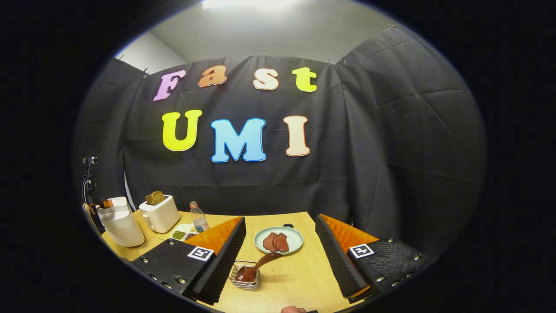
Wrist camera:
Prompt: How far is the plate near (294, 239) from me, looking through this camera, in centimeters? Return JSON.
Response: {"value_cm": 45.1}

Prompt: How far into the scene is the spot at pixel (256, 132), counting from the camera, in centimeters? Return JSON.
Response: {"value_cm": 84.8}

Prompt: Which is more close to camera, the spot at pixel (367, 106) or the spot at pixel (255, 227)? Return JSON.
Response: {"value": "spot at pixel (255, 227)"}

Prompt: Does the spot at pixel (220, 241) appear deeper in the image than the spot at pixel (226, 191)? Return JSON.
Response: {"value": false}

